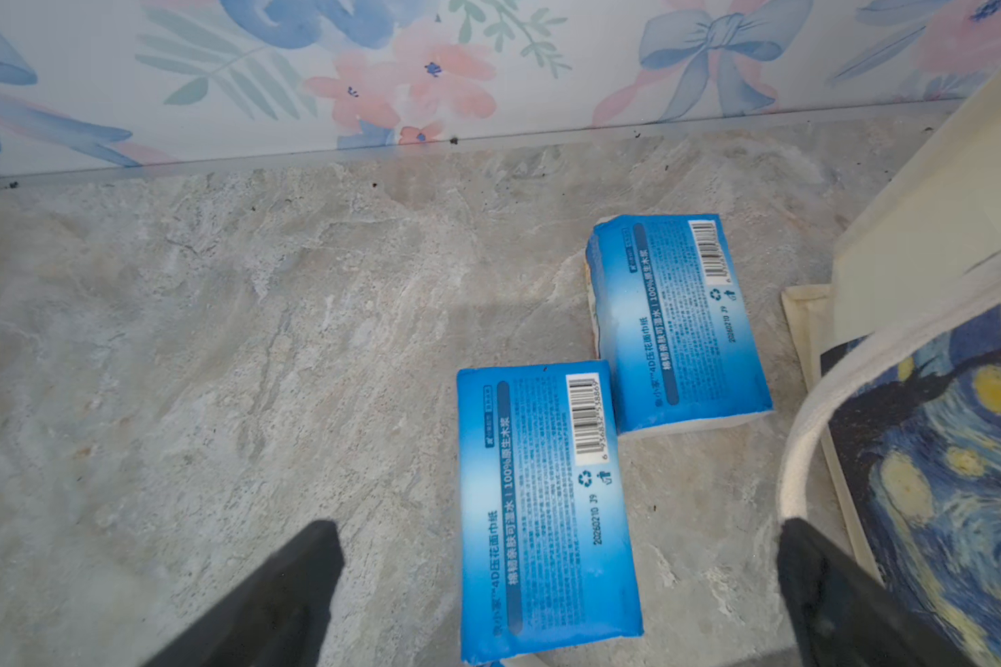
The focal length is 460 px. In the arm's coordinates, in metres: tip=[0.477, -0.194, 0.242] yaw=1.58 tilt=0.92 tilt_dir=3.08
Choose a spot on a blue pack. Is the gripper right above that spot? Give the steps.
Blue pack: pixel (550, 583)
Where the gripper would land: (535, 523)
Gap right in the picture: about 0.007 m
Gap up in the picture: about -0.024 m
Picture right, in the arm's axes = (cos(yaw), sin(yaw)) = (cos(1.58), sin(1.58)) = (-0.009, 1.000)
Picture up, in the arm's axes = (-sin(yaw), cos(yaw)) = (-1.000, -0.009)
Move = gap right * picture right + gap up * picture up = 0.007 * (-0.009, 1.000) + (-0.024) * (-1.000, -0.009) = (0.024, 0.007) m
Goal = tip + move = (0.477, -0.194) + (0.024, 0.007) = (0.501, -0.187) m
Length of the move = sqrt(0.024^2 + 0.007^2) = 0.025 m
Lined up (within 0.02 m)? 0.025 >= 0.02, so no
